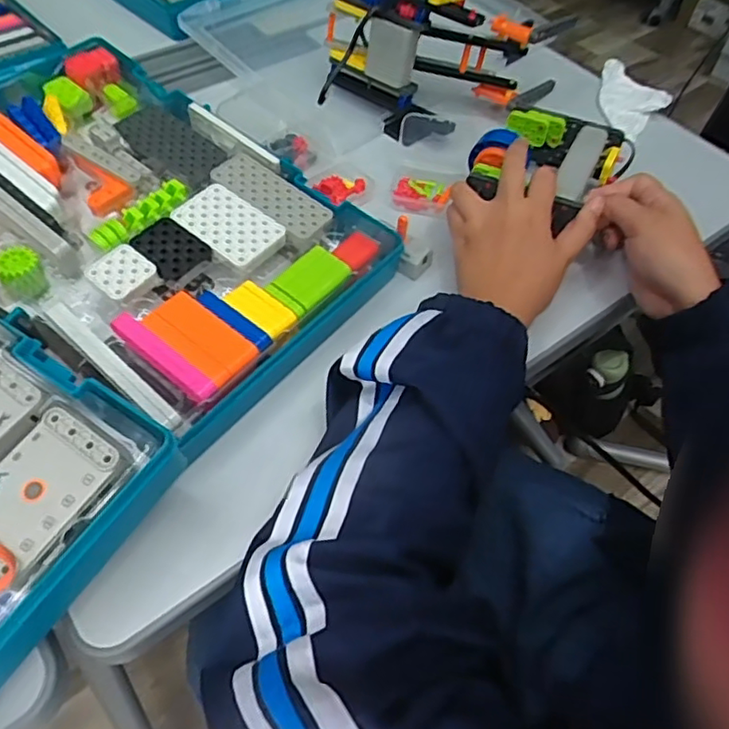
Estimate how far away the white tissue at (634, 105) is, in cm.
64.1
